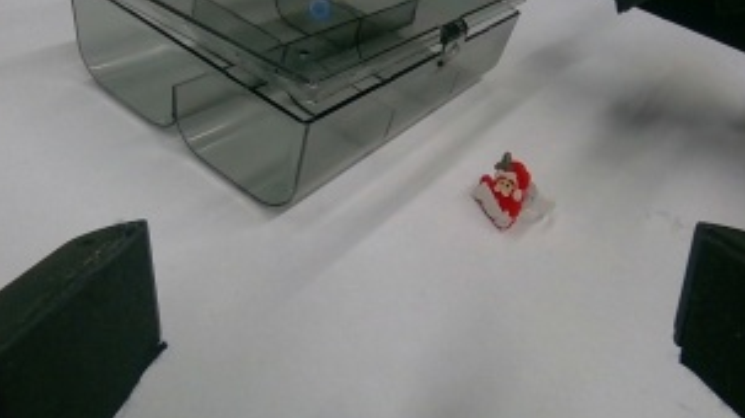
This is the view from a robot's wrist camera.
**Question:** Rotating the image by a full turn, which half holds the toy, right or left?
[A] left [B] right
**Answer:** [B] right

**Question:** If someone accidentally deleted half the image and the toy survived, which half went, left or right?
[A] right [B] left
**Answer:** [B] left

